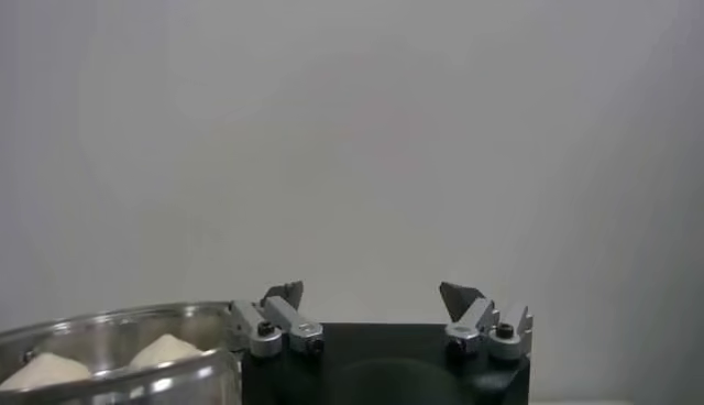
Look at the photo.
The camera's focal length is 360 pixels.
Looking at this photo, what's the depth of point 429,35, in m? roughly 0.616 meters
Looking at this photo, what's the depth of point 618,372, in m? roughly 0.594 meters
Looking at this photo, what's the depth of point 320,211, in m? roughly 0.654 meters
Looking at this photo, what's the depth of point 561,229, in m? roughly 0.616 meters
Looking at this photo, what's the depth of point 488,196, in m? roughly 0.630 meters
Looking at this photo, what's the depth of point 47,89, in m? roughly 0.686 meters
